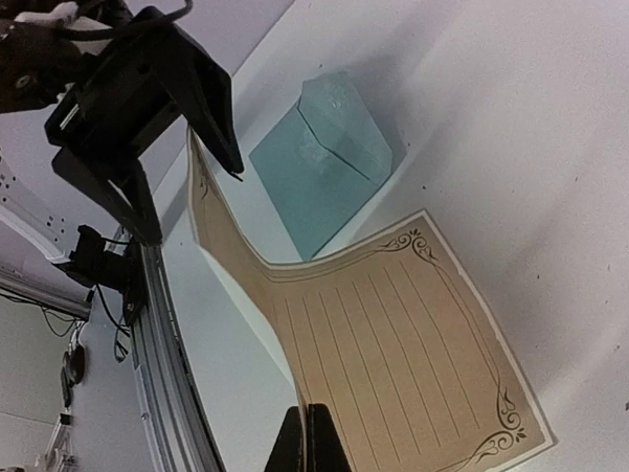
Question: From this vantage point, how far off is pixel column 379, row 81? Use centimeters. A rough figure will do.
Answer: It's about 36 cm away.

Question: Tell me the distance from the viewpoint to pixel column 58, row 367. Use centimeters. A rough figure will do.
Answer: Roughly 120 cm from the viewpoint.

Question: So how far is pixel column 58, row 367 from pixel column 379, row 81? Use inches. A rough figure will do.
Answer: Around 64 in, point to point.

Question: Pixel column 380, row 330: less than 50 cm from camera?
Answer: Yep

